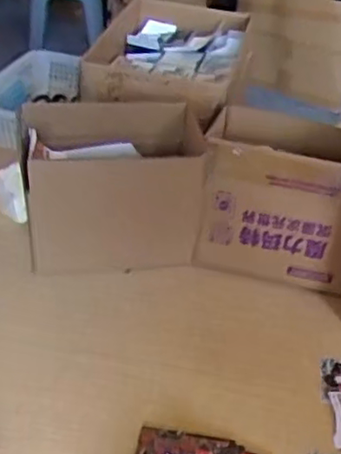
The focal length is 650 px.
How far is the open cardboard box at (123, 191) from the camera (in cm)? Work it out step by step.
Endpoints: (26, 188), (203, 188)
True size ≈ 22.9 cm
Size in pixels = 203 − 26 = 177 px
Distance = focal length × true size ÷ size in pixels = 650 × 22.9 ÷ 177 = 84.1 cm
